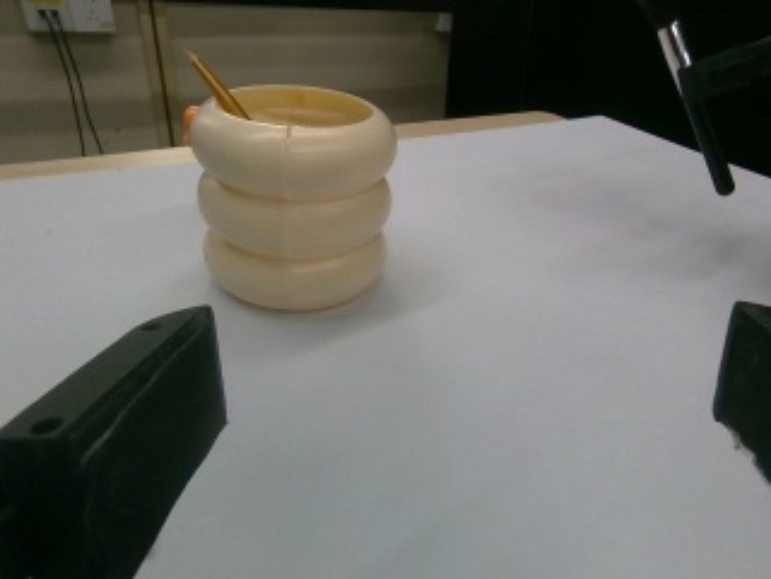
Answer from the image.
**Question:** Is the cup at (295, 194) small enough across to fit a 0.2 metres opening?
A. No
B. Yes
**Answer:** B

